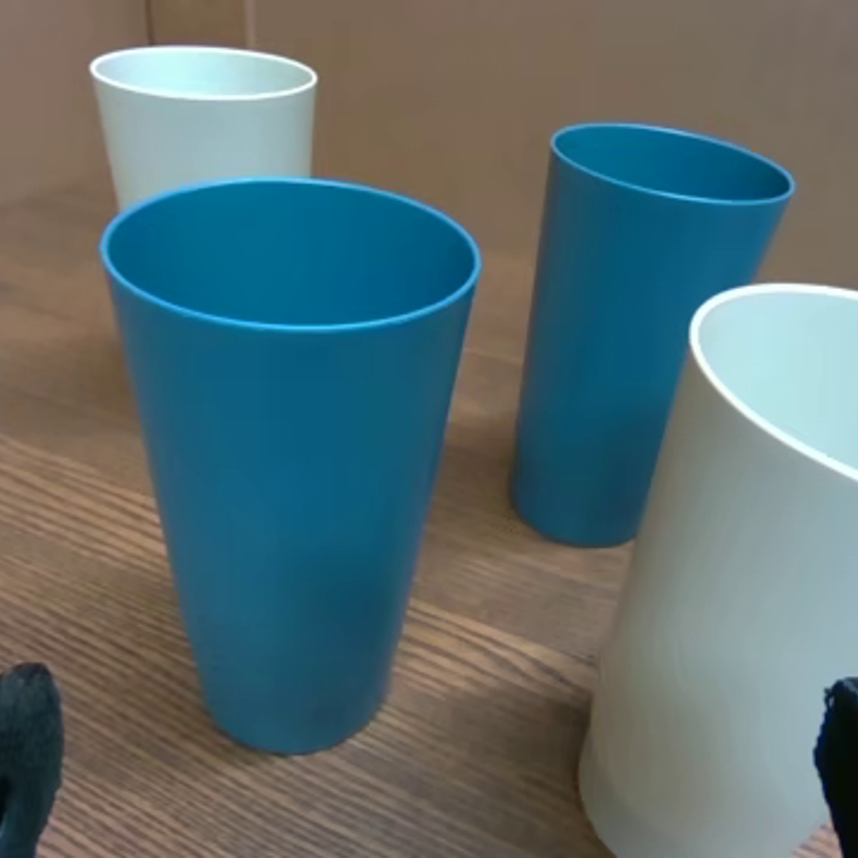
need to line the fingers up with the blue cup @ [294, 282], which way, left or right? left
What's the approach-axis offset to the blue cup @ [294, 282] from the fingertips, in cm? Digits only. 16.1
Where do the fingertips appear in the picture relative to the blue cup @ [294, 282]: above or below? below
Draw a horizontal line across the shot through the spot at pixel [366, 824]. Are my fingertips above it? yes
